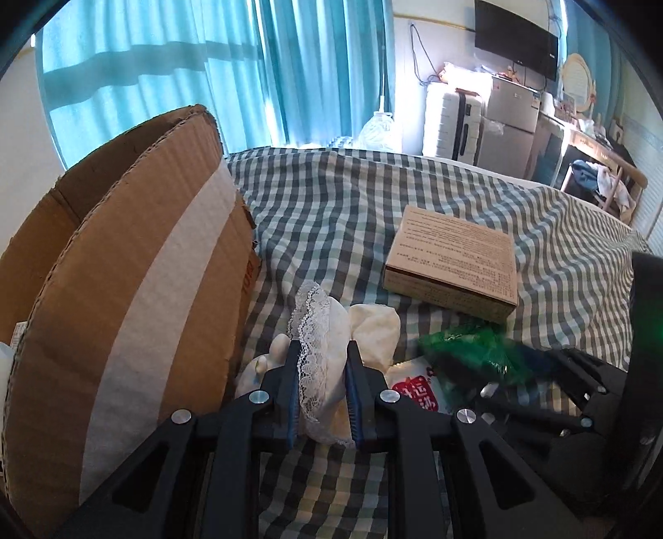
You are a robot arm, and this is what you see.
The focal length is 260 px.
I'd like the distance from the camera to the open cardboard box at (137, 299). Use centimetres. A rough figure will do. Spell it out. Seven centimetres.
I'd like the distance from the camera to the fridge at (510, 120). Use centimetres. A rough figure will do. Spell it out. Ninety-seven centimetres.
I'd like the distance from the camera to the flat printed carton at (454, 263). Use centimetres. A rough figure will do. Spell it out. Seventeen centimetres.
